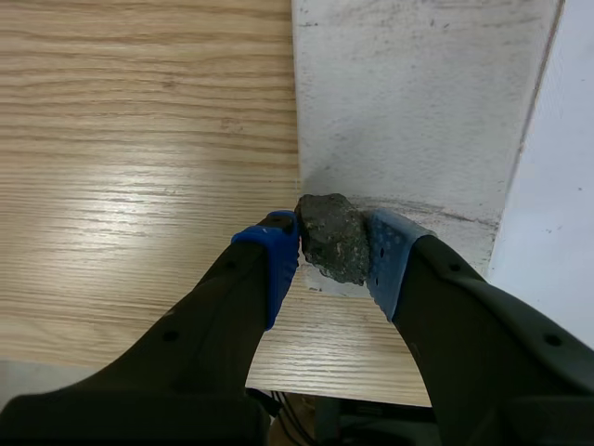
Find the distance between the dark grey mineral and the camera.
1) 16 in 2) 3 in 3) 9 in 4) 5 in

4) 5 in

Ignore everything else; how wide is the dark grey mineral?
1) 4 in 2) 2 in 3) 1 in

3) 1 in

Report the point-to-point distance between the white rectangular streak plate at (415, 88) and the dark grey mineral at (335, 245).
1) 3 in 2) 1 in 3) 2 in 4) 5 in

3) 2 in

